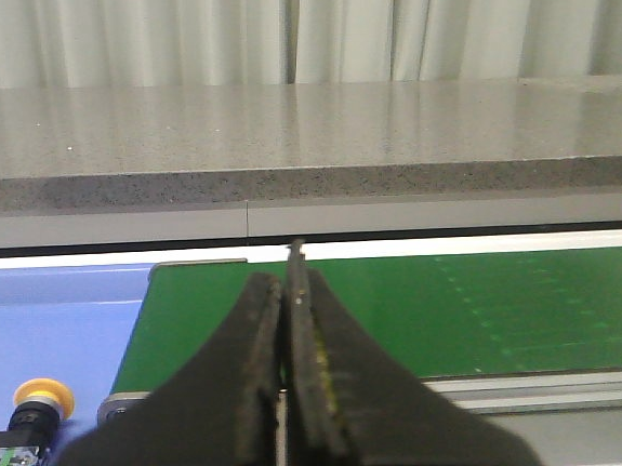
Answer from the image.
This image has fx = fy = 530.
Would a person facing the camera see the button seen at column 37, row 411 to the left of the green conveyor belt seen at column 455, row 309? no
Leave the leftmost of the two items and take the other. Which one gets taken, the button seen at column 37, row 411 or the green conveyor belt seen at column 455, row 309? the green conveyor belt
